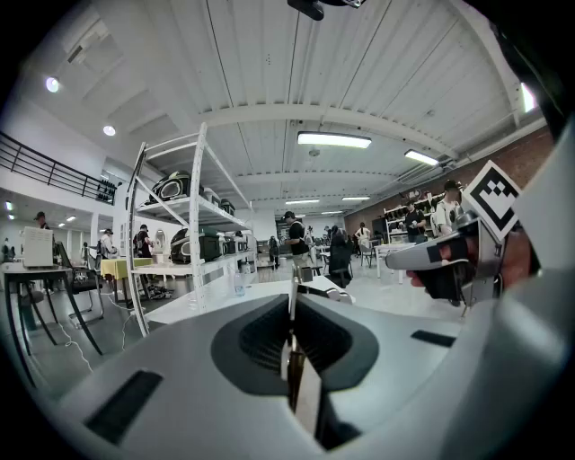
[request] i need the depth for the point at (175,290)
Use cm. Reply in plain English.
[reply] The estimated depth of the point at (175,290) from the camera is 226.7 centimetres.
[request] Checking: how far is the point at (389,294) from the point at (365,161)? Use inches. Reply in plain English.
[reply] Measured in 3D, the distance from the point at (389,294) to the point at (365,161) is 115.0 inches.
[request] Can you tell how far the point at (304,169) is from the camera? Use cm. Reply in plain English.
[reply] From where the picture was taken, the point at (304,169) is about 312.5 centimetres away.
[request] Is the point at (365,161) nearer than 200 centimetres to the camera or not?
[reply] No
